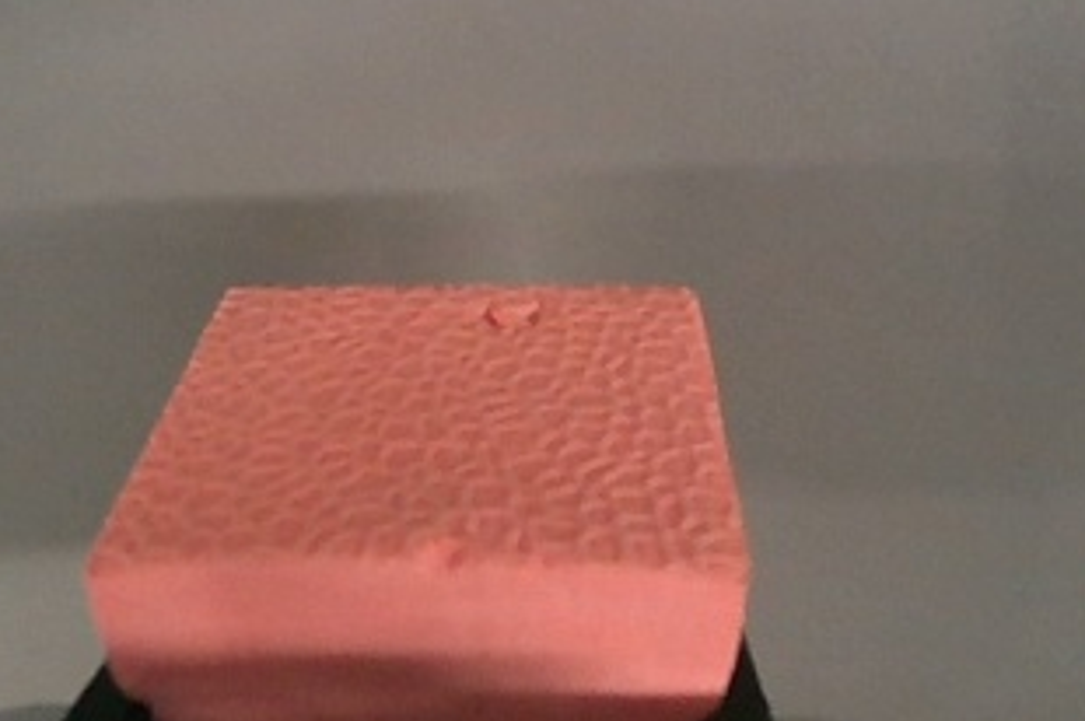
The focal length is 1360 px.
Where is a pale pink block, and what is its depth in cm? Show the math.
Position in the image: (421, 565)
Edge pixels: (106, 644), (736, 644)
Size in the image = 736 - 106 = 630 px
Actual size ≈ 5.7 cm
Distance = focal length × actual size / size in the image = 1360 × 5.7 / 630 = 12.3 cm
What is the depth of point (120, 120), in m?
0.23
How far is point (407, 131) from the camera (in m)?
0.24
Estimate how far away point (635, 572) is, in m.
0.12
